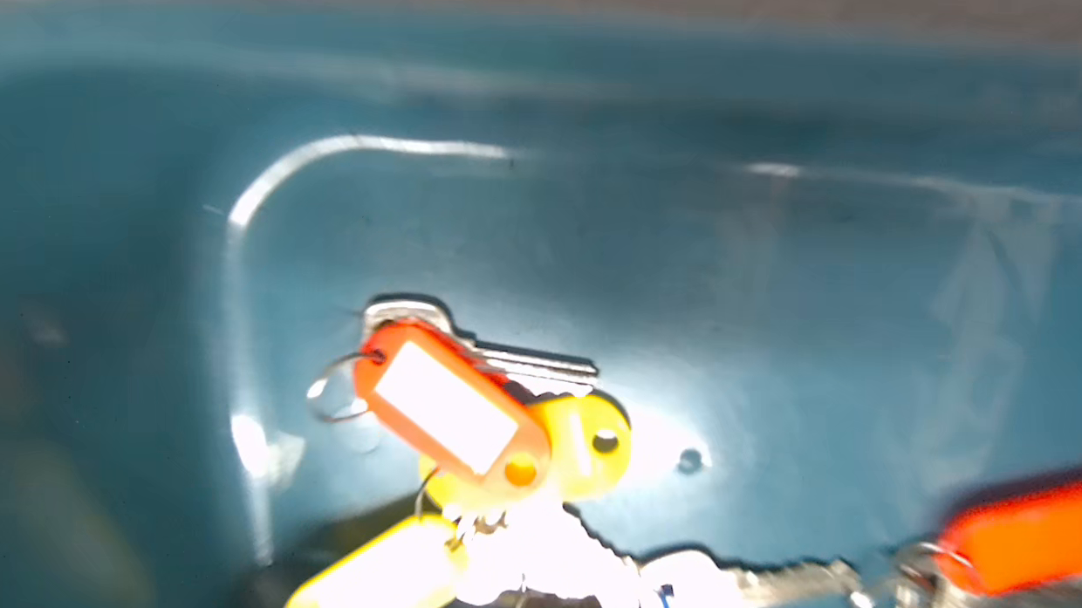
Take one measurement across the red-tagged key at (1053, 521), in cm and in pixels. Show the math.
Actual span ≈ 2.0 cm
Edges: (1046, 490), (1068, 579)
Span in the image = √((1068 − 1046)² + (579 − 490)²) = 92 px
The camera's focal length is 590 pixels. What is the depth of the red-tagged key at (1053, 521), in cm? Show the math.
Distance = focal length × actual span / span in the image = 590 × 2.0 / 92 = 12.8 cm
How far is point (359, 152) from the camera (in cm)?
12.3
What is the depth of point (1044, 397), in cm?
12.7
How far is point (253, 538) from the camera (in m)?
0.144
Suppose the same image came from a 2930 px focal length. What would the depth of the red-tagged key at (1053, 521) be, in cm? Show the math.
Distance = focal length × actual span / span in the image = 2930 × 2.0 / 92 = 63.7 cm
